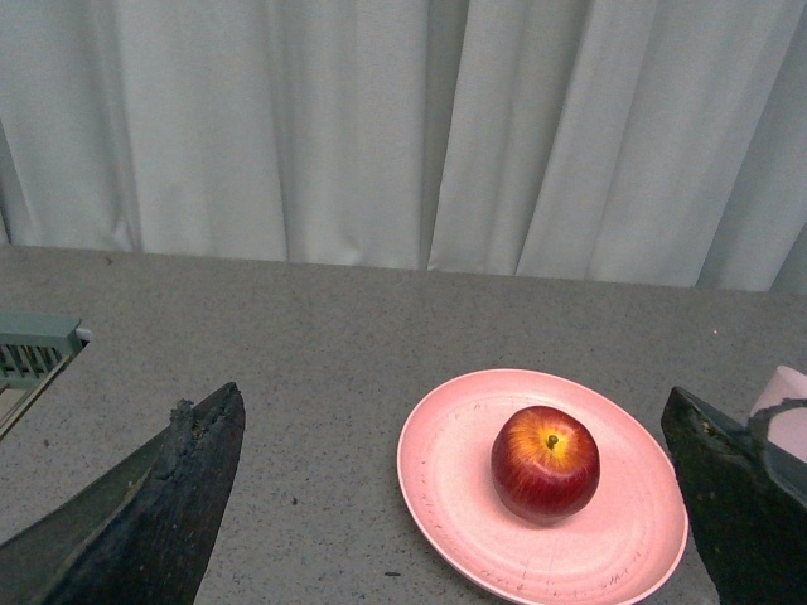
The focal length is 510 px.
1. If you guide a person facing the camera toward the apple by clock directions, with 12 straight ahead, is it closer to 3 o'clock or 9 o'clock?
9 o'clock
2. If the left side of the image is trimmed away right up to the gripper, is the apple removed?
No
